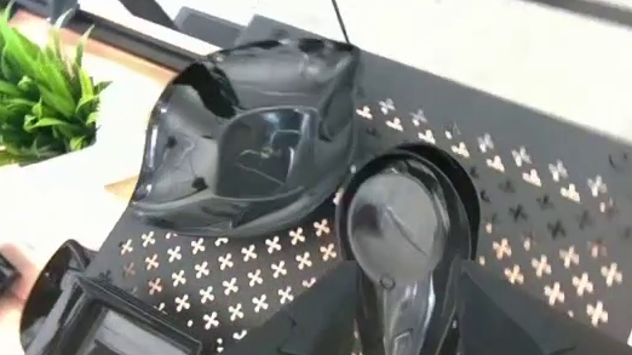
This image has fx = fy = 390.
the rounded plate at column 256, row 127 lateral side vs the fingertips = left
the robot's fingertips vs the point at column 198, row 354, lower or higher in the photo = higher
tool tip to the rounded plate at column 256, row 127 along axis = 6 cm
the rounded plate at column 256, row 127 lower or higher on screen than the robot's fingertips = higher
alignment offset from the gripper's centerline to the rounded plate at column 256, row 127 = 6 cm left, then 3 cm up
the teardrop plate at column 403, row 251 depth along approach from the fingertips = 2 cm
